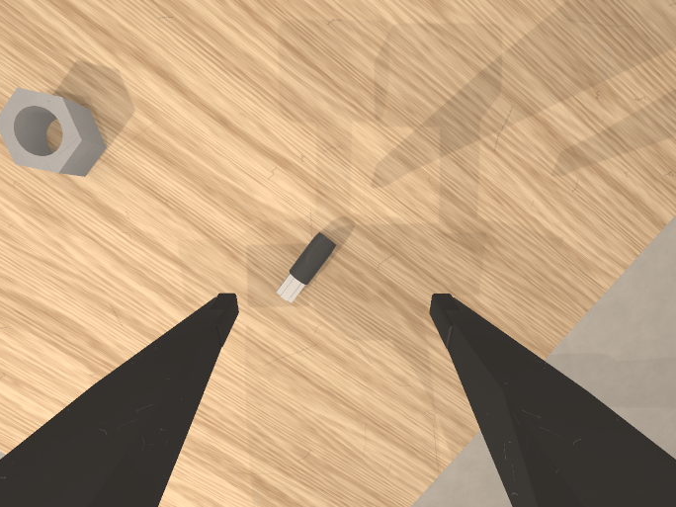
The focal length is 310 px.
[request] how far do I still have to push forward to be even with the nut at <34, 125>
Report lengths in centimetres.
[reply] 7.0
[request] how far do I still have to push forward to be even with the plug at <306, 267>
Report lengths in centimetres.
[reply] 5.3
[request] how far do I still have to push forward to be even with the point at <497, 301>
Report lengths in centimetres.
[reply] 6.7
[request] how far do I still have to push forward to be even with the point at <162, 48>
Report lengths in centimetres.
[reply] 9.4
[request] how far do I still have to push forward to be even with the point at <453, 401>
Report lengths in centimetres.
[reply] 4.6
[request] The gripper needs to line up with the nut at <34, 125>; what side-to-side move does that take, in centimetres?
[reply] left by 16.7
